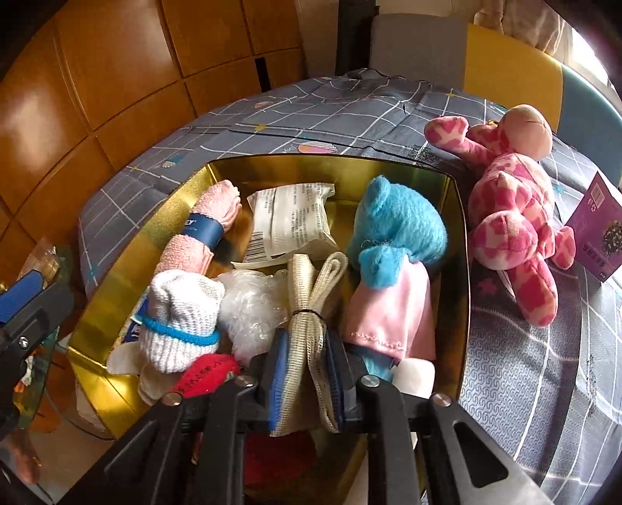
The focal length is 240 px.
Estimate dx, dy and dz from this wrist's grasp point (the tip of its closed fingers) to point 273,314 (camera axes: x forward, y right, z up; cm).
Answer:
(0.2, -1.9, 1.2)

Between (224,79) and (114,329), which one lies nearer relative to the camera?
(114,329)

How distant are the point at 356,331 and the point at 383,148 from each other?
28.9 centimetres

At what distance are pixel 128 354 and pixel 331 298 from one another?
0.155m

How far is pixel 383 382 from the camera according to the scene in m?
0.074

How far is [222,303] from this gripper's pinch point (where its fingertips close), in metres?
0.054

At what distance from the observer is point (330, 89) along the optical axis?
570mm

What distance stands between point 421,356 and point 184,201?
0.892 ft

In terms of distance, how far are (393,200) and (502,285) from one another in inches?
5.51

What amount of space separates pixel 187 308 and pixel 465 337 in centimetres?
13.8

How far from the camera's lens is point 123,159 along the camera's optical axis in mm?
564

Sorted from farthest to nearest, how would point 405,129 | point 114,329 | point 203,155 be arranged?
point 203,155, point 405,129, point 114,329

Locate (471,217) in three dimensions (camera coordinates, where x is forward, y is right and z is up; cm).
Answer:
(16.6, 14.3, 4.7)

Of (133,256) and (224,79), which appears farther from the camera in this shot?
(224,79)

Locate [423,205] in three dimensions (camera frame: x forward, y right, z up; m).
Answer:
(0.126, 0.070, 0.040)

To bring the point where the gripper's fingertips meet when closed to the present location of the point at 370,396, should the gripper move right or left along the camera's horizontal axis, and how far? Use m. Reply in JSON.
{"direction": "right", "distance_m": 0.021}

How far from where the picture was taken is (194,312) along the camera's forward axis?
0.114 metres

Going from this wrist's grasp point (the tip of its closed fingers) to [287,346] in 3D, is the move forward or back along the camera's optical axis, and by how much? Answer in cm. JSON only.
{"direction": "back", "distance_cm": 2.6}

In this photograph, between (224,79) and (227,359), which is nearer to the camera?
(227,359)

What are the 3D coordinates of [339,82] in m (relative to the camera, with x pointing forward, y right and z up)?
(0.611, 0.113, 0.634)

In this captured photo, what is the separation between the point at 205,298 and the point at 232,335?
1.07 inches

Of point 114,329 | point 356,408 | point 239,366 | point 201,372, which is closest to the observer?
point 356,408

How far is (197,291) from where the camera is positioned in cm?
11.7

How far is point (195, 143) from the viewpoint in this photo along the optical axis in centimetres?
45.7

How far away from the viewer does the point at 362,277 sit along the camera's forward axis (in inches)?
4.44

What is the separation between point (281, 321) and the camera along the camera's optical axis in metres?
0.129

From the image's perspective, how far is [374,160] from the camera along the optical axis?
19.0 cm
